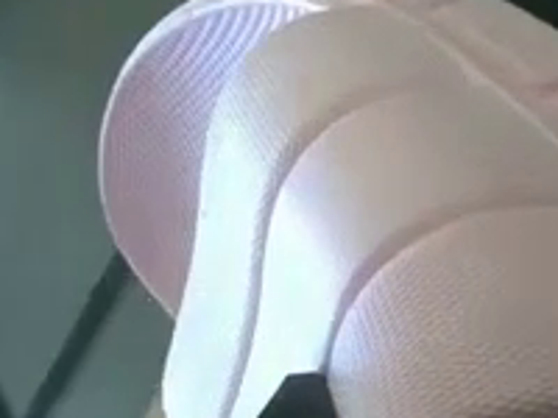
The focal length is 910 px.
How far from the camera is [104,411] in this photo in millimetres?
1863

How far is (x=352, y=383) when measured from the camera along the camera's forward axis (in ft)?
0.319

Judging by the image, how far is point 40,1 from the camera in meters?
2.289

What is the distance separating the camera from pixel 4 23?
2.388 meters

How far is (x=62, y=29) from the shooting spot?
86.61 inches

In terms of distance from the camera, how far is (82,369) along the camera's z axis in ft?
6.354

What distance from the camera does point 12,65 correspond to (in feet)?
7.626

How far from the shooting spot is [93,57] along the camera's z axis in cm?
209.1
